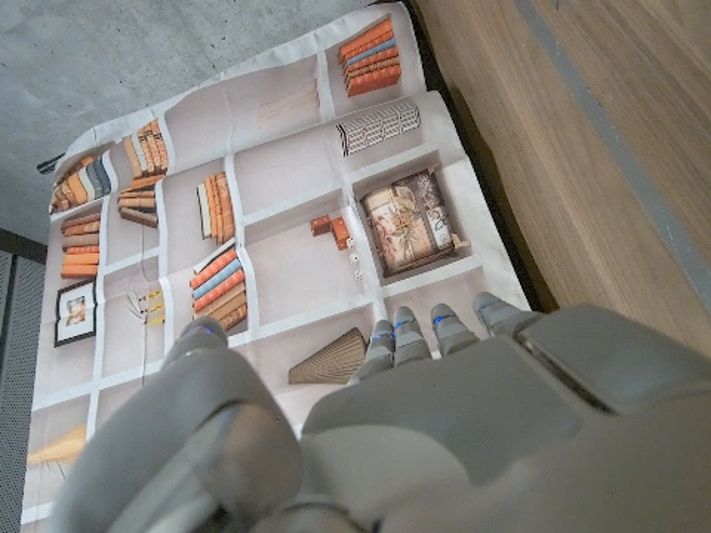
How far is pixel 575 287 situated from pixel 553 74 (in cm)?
20.4

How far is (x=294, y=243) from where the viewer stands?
539 mm

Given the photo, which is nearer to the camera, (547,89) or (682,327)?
(682,327)

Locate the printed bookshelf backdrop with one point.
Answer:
(261, 253)

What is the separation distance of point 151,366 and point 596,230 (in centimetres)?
62.6

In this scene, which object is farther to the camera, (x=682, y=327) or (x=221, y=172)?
(x=221, y=172)

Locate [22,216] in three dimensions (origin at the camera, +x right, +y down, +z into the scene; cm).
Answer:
(-118.3, -16.0, 116.4)

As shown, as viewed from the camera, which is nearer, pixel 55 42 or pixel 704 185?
pixel 704 185

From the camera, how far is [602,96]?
10.08 inches

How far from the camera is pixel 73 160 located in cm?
72.9

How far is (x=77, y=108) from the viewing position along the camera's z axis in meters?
0.91

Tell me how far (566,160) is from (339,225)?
0.31 metres

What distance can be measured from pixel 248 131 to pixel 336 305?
0.40 metres

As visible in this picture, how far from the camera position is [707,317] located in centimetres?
21.5

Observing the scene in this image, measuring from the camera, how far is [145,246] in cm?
61.3

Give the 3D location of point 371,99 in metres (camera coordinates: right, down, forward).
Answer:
(0.029, -0.288, 0.634)

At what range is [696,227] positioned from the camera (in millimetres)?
206

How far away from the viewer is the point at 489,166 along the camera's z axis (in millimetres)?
535
